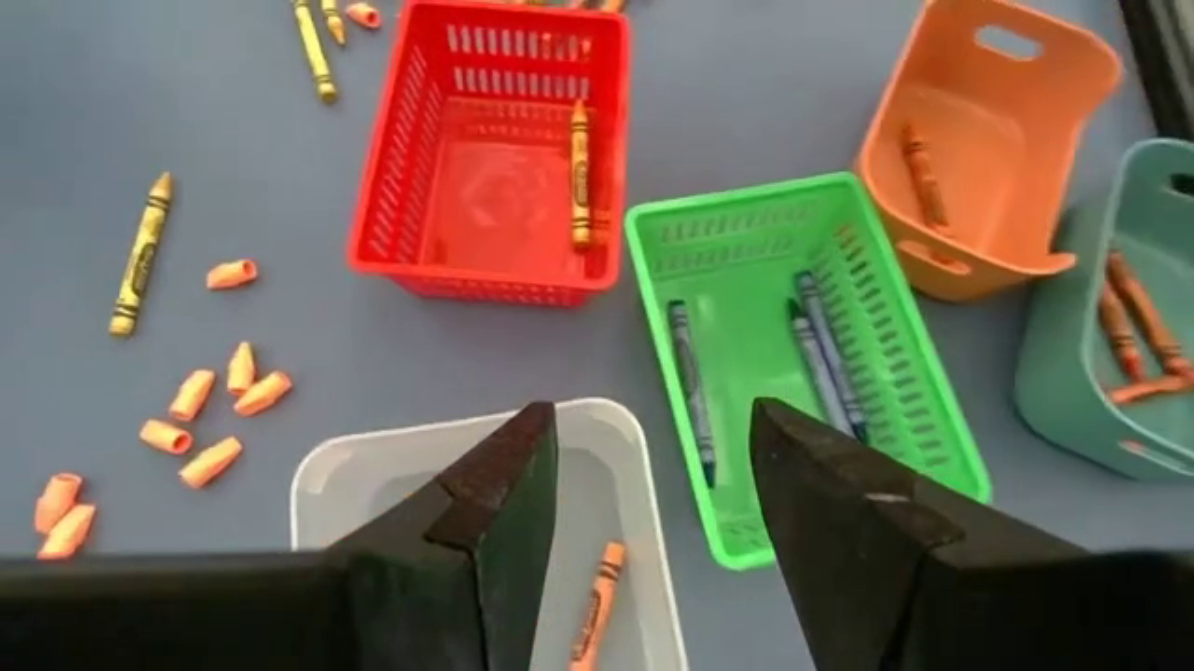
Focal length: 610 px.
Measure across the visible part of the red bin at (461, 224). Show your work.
True size ≈ 11.3 cm
Edges: (371, 143), (624, 163)
Size in the image = √((624 − 371)² + (163 − 143)²) = 254 px
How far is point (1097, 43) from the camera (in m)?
0.304
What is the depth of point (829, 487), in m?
0.076
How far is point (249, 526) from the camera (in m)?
0.265
